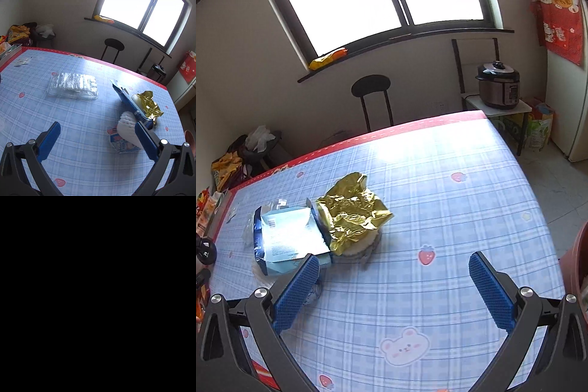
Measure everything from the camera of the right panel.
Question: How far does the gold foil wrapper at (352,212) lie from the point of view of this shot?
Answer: 32.6 cm

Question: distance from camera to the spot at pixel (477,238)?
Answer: 25.0 cm

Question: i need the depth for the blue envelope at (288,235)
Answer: 29.3 cm

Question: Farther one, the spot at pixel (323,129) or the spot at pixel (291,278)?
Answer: the spot at pixel (323,129)

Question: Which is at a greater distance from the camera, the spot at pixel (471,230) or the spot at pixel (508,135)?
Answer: the spot at pixel (508,135)

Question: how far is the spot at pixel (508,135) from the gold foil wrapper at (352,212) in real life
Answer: 151.0 cm

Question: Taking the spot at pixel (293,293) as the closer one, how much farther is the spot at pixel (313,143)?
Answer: 125.6 cm

